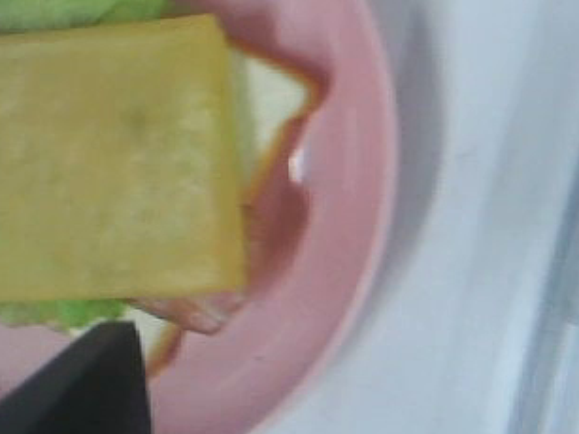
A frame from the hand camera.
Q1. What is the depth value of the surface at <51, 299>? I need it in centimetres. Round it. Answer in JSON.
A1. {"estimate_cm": 30}

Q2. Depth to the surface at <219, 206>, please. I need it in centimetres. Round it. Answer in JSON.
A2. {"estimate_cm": 28}

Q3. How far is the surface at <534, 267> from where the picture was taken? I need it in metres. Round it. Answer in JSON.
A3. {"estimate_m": 0.29}

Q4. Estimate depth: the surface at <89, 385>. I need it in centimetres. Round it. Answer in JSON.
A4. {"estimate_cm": 11}

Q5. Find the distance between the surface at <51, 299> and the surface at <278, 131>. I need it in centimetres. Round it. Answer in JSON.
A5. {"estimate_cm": 9}

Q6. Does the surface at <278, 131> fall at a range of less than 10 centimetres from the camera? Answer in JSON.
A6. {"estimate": false}

